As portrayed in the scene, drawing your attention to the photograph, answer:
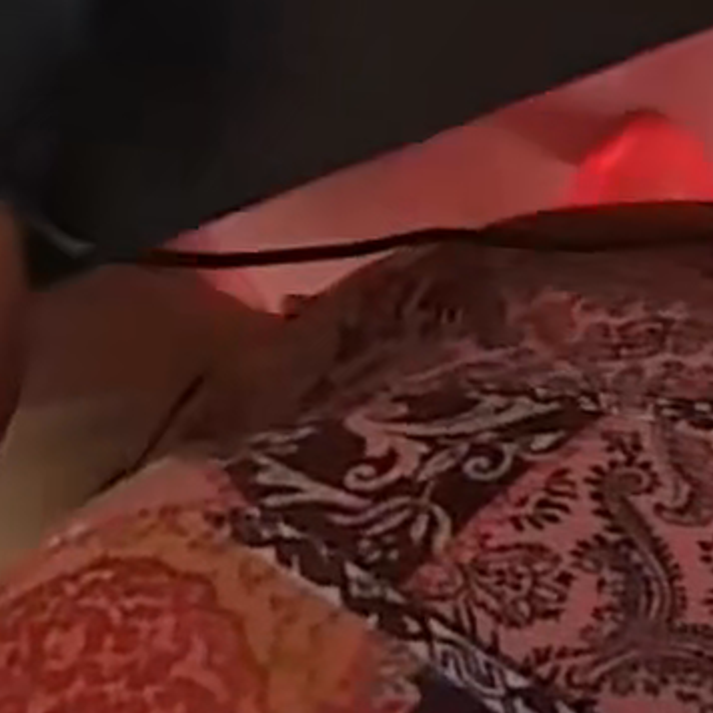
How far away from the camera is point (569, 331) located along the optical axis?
0.355 metres

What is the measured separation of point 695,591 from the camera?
248mm

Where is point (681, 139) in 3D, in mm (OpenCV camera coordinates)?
(221, -148, 1016)

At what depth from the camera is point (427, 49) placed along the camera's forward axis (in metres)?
0.403

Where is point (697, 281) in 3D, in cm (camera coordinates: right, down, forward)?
(9.1, -2.0, 39.9)

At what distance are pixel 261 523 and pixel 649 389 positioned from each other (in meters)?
0.083

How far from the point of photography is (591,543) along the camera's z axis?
0.855 feet

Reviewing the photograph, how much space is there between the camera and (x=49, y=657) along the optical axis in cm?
26.3

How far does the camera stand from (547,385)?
1.050ft

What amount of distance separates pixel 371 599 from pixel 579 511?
0.041 metres

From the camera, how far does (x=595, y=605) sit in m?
0.251

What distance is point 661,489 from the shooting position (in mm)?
266

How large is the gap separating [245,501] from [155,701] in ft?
0.152

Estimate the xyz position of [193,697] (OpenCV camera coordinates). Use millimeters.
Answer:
(-26, 55, 247)

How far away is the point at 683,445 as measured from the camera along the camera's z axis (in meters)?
0.275

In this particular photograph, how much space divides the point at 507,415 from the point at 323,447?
37 mm
